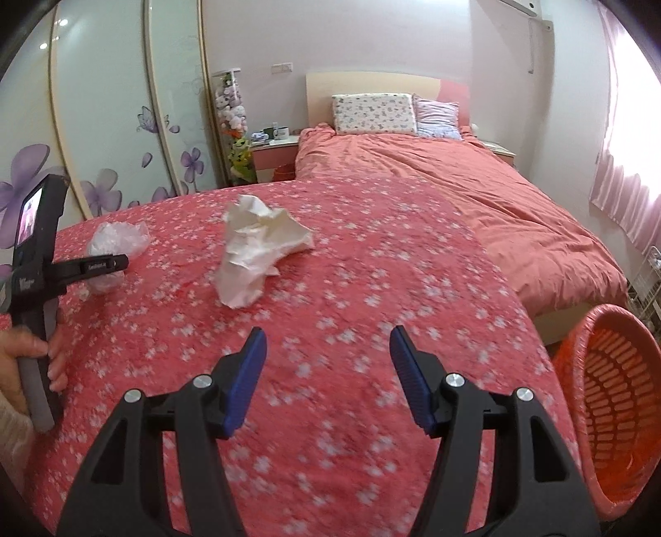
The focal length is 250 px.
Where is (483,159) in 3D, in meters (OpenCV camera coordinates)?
(1.038, -0.745, 1.359)

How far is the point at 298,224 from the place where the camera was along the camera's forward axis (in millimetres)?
217

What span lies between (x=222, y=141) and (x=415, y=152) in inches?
65.52

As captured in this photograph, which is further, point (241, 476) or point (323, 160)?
point (323, 160)

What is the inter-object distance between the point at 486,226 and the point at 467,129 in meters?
1.688

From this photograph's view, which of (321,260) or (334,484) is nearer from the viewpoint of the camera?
(334,484)

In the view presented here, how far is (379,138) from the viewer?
1.618 metres

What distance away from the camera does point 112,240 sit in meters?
0.223

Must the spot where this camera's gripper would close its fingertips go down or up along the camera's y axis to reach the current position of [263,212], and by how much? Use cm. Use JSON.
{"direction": "up", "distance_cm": 8.5}

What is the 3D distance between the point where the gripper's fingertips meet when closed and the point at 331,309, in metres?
0.068

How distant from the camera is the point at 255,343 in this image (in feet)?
0.340

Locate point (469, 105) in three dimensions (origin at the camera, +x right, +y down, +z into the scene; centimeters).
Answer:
(129.7, -153.7, 172.2)

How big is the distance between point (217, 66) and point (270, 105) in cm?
66.9

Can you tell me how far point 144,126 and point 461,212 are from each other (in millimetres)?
1714

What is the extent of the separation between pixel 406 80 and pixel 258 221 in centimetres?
225.1

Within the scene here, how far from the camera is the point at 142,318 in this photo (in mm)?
191

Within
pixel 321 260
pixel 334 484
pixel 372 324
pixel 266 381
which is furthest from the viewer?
pixel 321 260

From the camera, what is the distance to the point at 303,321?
18.9 cm

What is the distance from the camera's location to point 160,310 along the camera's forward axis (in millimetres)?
200

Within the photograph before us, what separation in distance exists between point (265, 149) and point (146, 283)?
1.864 m

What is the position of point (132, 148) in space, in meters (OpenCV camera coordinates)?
(-1.091, -0.679, 0.966)

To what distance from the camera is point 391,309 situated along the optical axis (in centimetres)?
19.4

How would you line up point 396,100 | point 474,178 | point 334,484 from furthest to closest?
point 396,100 > point 474,178 > point 334,484

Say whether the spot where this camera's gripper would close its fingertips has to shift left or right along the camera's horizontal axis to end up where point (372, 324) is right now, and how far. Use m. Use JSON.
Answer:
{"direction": "right", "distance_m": 0.031}

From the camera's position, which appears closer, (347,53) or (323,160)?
(323,160)

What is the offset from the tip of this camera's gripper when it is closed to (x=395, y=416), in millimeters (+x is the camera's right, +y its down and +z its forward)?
(39, 50, 1)

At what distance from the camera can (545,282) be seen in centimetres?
51.1
